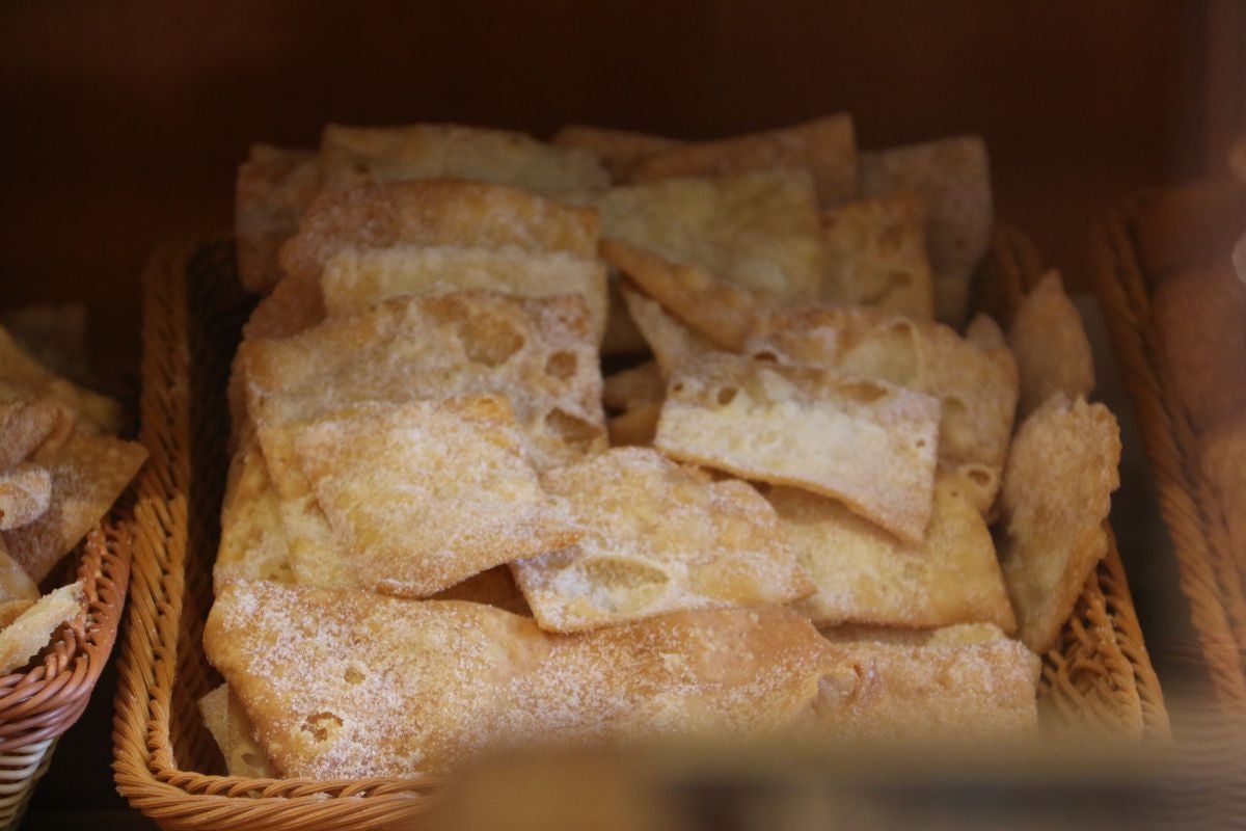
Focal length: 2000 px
- Next, the distance between the pile of fried dough located at column 649, row 471 and the pale yellow pastry located at column 655, row 544.
- 3.1 centimeters
- Please report the distance between the lens and the pale yellow pastry located at column 655, row 544.
- 67.3 centimeters
